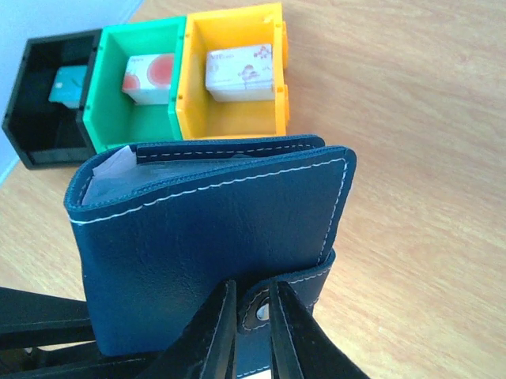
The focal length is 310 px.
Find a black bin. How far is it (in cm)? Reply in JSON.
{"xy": [46, 132], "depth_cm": 44.7}
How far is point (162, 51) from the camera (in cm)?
42.9
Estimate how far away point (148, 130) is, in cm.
44.0
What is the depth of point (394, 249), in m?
0.33
